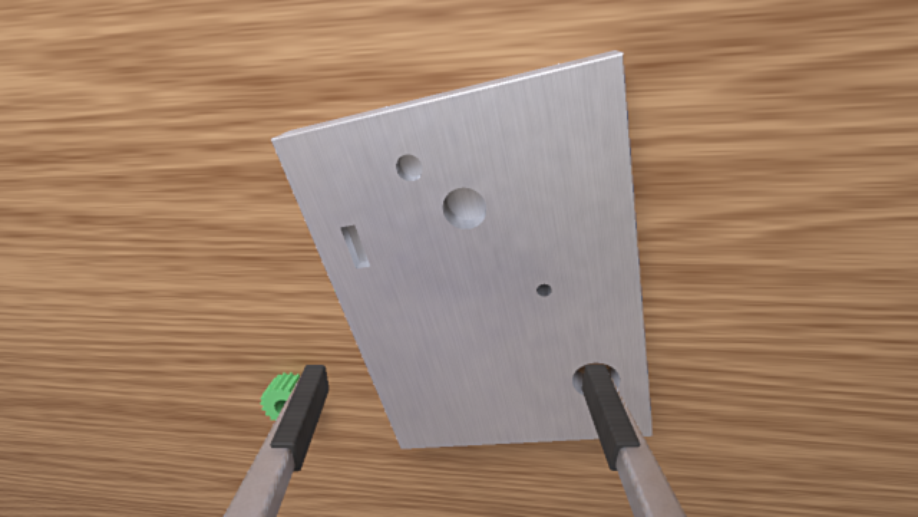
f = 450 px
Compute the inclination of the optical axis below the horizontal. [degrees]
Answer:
61°.
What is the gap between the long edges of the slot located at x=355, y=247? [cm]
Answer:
0.6 centimeters.
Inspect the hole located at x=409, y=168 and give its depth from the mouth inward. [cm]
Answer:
0.6 centimeters.
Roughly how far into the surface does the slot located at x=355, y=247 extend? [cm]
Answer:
0.5 centimeters.
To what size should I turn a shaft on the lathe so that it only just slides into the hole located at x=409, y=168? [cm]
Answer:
1.0 centimeters.
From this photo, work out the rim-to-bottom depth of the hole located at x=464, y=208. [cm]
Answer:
0.9 centimeters.
